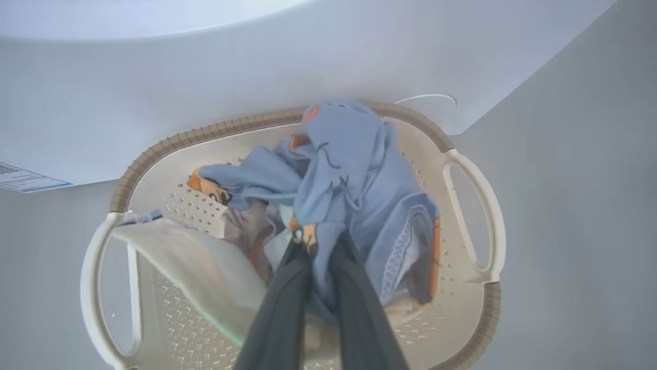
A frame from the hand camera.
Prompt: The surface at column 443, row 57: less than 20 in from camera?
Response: yes

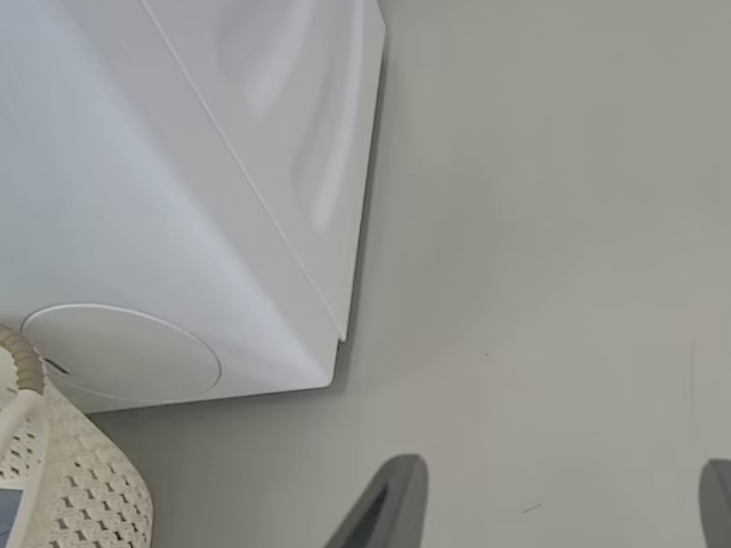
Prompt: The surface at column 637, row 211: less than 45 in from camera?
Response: yes

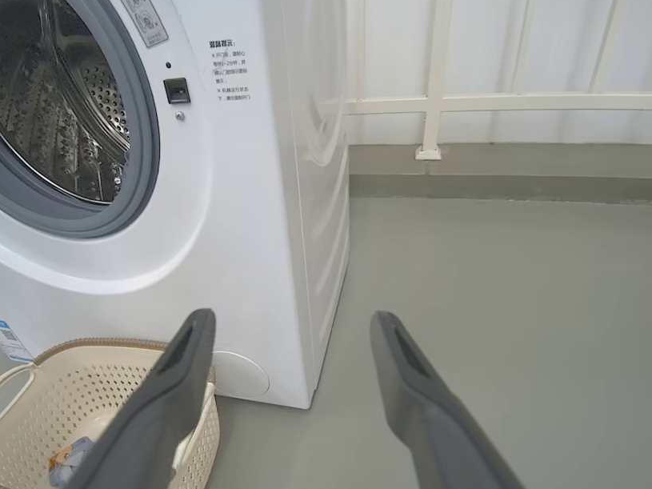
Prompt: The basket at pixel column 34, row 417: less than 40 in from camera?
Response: yes

